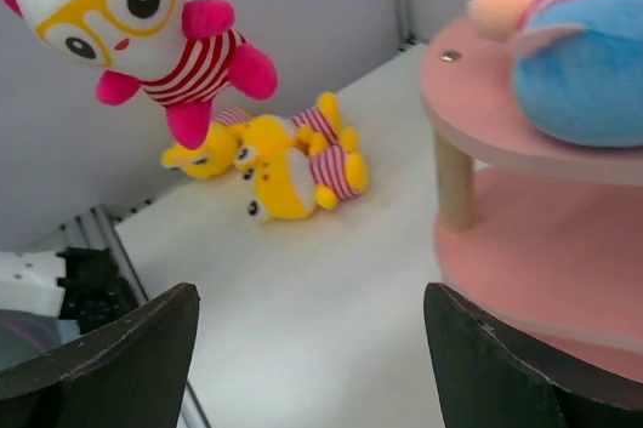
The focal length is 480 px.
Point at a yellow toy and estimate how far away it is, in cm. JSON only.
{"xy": [316, 129], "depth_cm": 76.8}
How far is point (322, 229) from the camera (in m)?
0.71
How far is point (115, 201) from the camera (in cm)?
88.9
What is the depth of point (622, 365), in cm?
46.4
